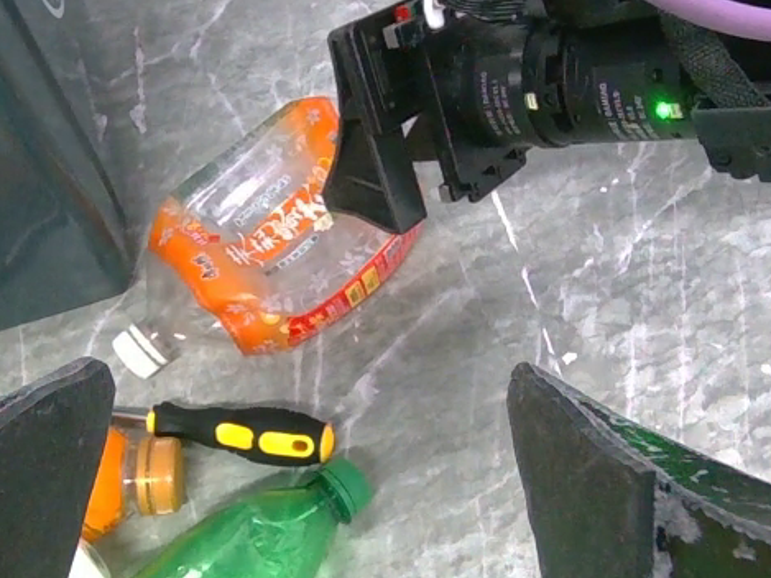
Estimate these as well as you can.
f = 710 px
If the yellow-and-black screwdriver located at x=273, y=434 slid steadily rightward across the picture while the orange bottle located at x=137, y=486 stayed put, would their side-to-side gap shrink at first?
No
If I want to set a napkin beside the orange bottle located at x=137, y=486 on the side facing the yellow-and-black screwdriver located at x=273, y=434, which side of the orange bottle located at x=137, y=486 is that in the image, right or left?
Right
